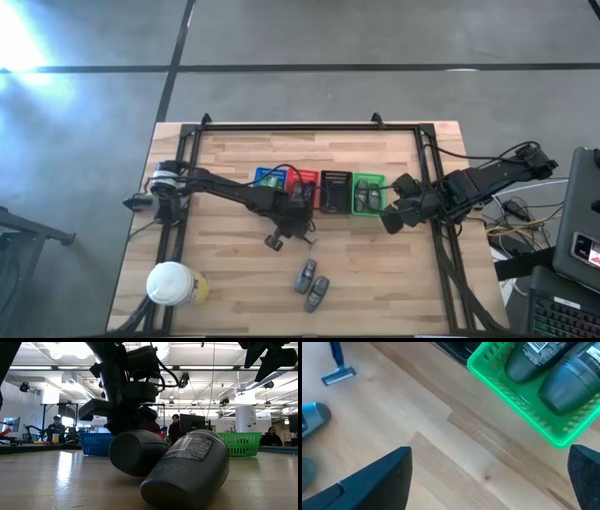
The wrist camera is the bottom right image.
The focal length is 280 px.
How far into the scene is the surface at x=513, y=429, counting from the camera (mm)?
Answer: 294 mm
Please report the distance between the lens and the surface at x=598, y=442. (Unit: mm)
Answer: 267 mm
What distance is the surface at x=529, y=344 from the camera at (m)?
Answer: 0.259 m
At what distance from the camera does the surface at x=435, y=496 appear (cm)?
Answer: 31.7 cm
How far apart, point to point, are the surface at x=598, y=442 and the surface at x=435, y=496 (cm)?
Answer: 17.8 cm
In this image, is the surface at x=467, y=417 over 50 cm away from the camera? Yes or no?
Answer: no
